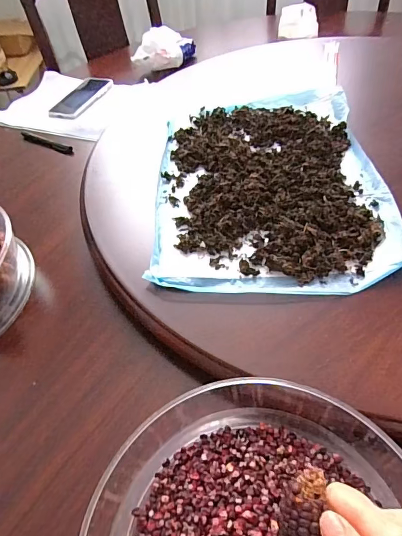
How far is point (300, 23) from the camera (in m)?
0.91
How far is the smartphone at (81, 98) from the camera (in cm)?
85.3
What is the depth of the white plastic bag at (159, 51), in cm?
91.1
